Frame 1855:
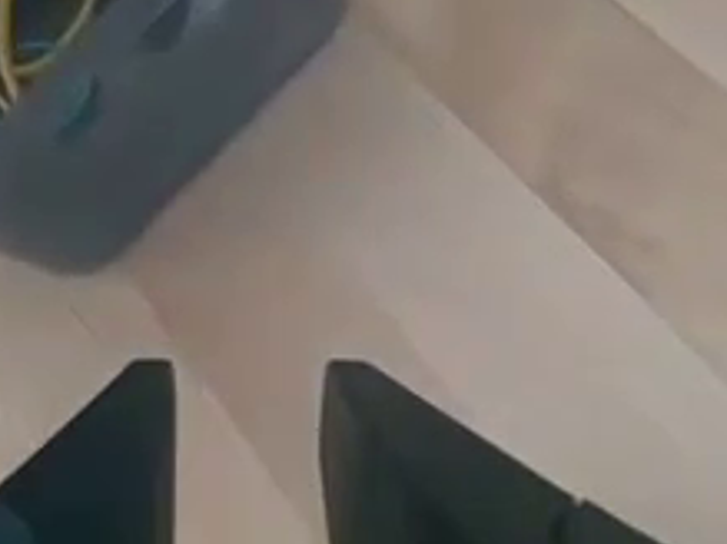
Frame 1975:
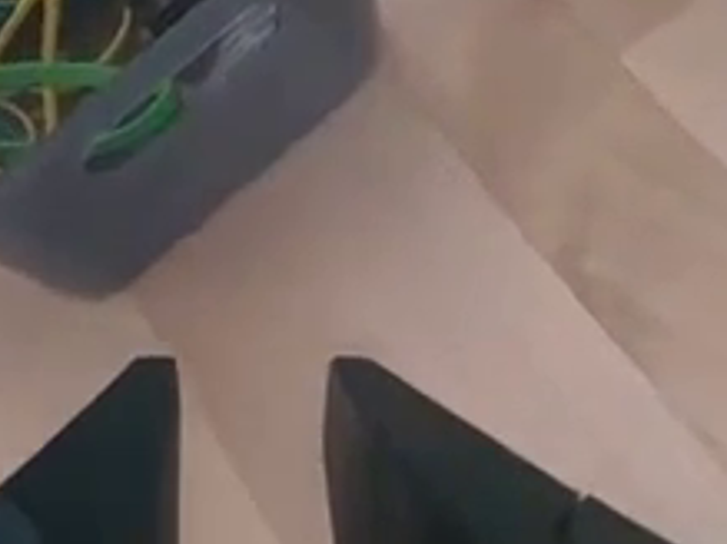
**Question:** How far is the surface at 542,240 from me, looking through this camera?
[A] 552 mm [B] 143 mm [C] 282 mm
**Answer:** C

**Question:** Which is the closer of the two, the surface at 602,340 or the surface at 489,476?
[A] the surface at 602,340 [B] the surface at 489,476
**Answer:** B

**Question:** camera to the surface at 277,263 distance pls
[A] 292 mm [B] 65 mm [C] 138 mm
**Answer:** A

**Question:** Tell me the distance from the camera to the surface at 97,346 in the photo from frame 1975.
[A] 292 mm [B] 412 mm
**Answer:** A

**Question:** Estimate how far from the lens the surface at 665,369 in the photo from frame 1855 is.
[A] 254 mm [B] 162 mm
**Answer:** A

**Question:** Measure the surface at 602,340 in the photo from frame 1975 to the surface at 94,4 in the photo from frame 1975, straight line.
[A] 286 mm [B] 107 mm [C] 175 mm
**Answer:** C

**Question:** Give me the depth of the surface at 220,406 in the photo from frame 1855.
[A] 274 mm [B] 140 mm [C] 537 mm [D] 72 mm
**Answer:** A

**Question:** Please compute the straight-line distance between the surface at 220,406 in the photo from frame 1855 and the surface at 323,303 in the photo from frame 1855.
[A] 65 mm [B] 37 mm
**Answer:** B

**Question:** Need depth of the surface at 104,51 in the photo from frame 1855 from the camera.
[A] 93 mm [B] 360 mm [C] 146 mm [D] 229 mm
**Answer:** D

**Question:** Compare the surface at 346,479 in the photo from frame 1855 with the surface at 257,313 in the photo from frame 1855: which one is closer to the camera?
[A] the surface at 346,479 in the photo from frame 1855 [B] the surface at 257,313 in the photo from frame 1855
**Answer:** A

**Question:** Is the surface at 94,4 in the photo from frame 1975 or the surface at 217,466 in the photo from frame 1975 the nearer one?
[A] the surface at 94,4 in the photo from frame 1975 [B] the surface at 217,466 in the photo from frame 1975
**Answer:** B

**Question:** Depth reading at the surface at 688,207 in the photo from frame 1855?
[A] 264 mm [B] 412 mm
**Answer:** A

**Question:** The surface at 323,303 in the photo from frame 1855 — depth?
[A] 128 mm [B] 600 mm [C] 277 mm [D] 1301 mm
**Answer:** C

